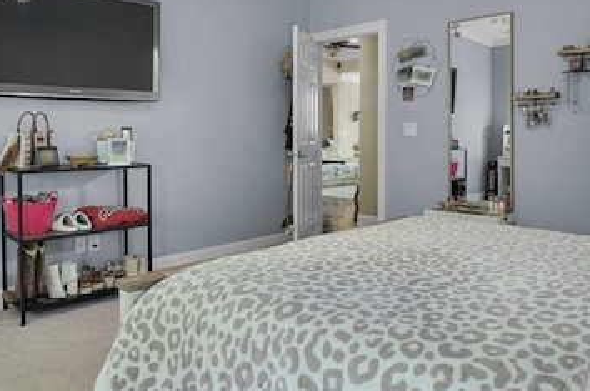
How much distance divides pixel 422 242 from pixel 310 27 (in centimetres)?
353

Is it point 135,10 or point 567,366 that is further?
point 135,10

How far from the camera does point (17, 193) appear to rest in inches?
125

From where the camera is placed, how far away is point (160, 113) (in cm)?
392

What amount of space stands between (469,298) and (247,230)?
11.4ft

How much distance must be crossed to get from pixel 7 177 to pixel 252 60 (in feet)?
7.28

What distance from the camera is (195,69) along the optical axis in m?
4.11

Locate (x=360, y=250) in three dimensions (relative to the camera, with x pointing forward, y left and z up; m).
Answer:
(1.84, -0.24, -0.19)

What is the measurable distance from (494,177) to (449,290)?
2762 mm

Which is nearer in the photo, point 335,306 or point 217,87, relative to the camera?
point 335,306

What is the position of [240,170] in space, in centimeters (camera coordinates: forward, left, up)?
(455, 48, 24)

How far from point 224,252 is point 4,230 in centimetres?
176

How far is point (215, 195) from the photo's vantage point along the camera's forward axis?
4.38 m

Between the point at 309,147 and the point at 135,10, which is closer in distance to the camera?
the point at 135,10

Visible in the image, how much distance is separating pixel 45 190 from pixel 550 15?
12.0 ft

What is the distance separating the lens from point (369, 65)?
591 centimetres

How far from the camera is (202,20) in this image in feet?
13.5

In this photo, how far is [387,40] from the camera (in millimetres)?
4325

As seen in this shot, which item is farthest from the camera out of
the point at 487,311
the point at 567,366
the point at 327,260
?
the point at 327,260

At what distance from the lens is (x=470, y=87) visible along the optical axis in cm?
390

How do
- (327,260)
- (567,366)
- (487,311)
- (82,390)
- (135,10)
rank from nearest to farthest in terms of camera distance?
1. (567,366)
2. (487,311)
3. (327,260)
4. (82,390)
5. (135,10)

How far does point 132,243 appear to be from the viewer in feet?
12.8

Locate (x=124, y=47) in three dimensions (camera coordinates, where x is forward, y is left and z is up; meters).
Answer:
(3.57, 1.23, 1.07)
